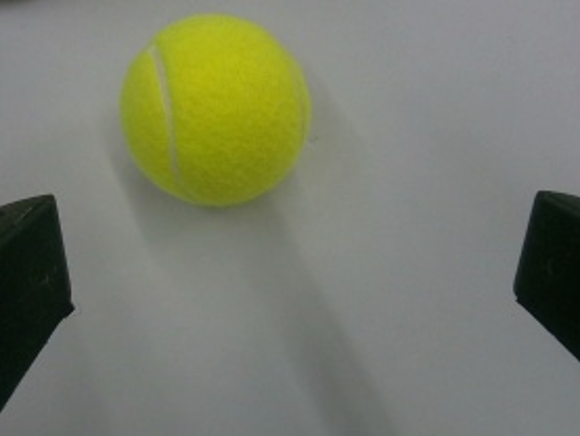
**Question:** Please identify which of pixel (x=86, y=267) and the tennis ball seen at (x=216, y=110) is nearest the camera.
**Answer:** The tennis ball seen at (x=216, y=110).

**Question:** How long would a straight line from the tennis ball seen at (x=216, y=110) to pixel (x=88, y=323) be?
**Answer:** Approximately 95 mm.

**Question:** What's the depth of pixel (x=275, y=325) in this frame?
**Answer:** Approximately 173 mm.

